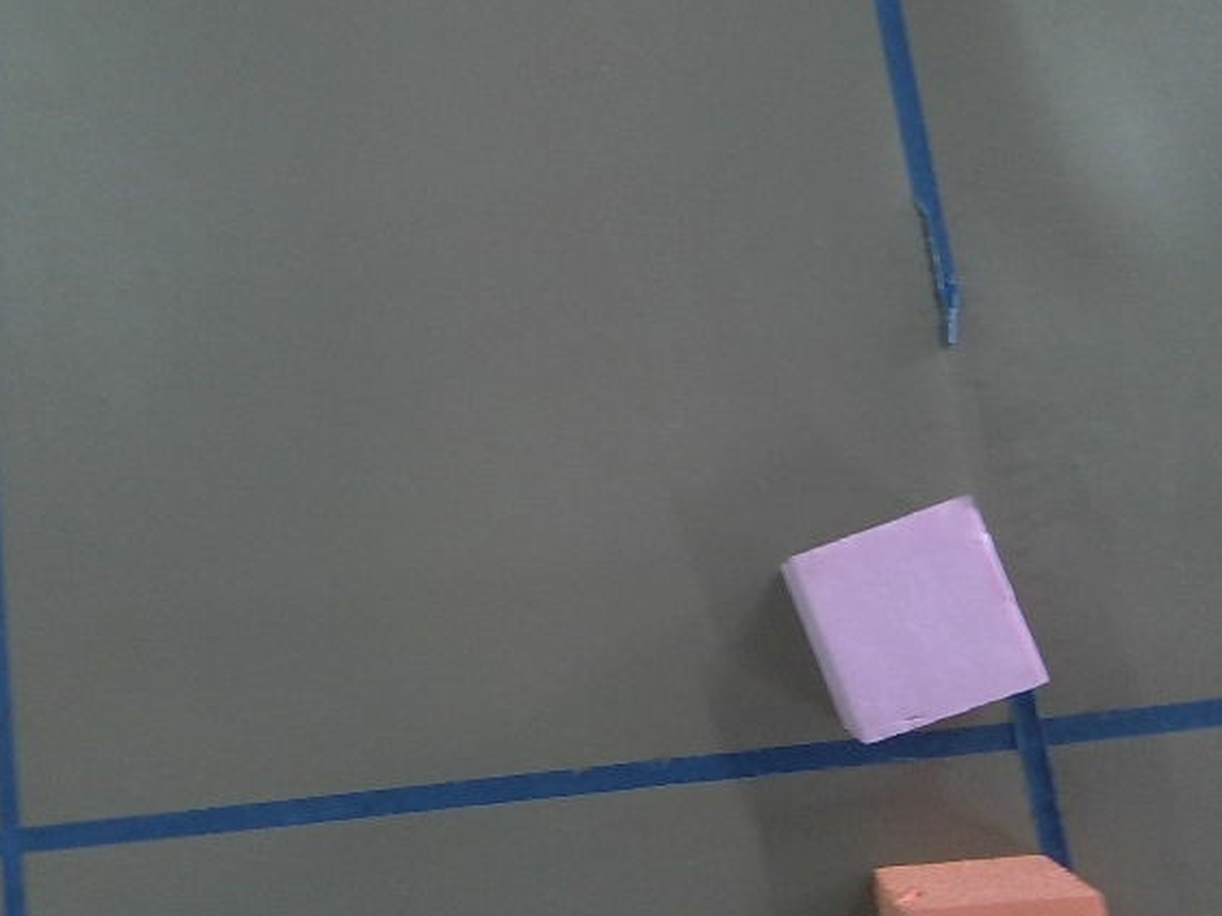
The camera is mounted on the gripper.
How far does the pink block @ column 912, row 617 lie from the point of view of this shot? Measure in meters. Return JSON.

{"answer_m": 0.319}

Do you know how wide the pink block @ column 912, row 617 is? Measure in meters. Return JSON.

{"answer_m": 0.063}

